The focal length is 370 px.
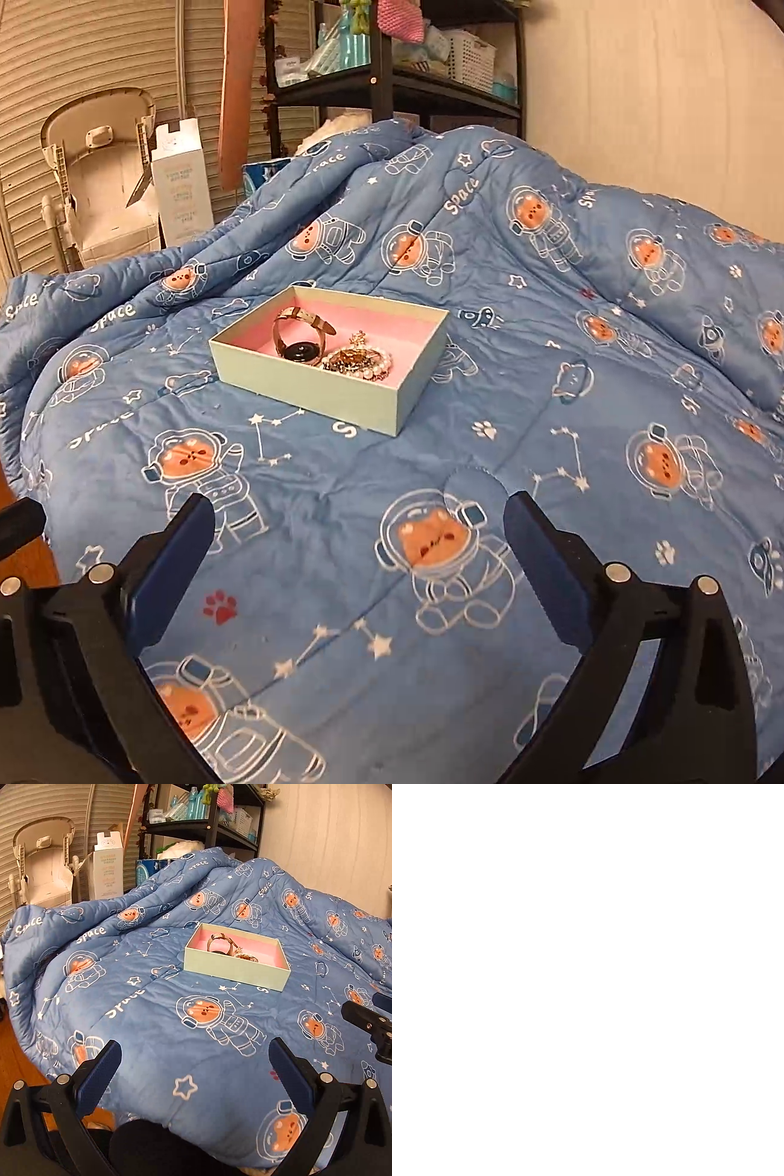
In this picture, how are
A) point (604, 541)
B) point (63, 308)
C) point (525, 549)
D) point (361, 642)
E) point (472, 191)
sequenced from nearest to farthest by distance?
point (525, 549) < point (361, 642) < point (604, 541) < point (63, 308) < point (472, 191)

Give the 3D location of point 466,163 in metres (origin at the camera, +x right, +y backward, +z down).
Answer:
(0.116, -0.462, -0.332)

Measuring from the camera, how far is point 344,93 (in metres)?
0.769

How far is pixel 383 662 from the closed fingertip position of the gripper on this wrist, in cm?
11.3

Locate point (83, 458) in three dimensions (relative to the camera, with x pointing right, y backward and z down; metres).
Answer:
(-0.271, -0.241, 0.060)

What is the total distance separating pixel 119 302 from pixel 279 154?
33.13 inches

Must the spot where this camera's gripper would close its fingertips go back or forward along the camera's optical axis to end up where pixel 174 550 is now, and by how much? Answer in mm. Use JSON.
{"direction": "back", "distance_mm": 50}

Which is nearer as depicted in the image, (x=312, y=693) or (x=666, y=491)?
(x=312, y=693)

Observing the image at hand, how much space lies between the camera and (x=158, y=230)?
3.551 feet

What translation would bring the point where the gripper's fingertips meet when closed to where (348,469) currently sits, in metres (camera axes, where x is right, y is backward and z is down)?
(-0.021, -0.142, 0.022)

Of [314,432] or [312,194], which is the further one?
[312,194]

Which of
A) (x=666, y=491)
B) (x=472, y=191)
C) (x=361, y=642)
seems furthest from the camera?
(x=472, y=191)

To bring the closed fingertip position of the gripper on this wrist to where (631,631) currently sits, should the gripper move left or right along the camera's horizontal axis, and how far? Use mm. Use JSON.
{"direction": "right", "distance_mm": 59}

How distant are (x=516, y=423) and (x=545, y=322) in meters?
0.206

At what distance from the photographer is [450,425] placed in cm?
31.4

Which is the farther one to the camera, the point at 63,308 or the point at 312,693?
the point at 63,308

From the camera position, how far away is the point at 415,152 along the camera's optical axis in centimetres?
46.9

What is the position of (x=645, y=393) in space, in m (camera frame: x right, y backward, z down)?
(0.268, -0.324, 0.003)

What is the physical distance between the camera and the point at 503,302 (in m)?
0.482

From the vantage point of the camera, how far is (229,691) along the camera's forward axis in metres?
0.132

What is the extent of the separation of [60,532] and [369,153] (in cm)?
67.3

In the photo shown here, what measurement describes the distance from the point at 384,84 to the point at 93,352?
0.783 metres

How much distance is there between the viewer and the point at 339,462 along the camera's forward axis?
0.902 ft

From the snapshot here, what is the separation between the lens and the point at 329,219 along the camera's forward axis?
480mm

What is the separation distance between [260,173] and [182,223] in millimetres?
196

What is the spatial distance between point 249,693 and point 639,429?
1.219ft

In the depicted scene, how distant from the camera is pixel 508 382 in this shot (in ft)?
1.183
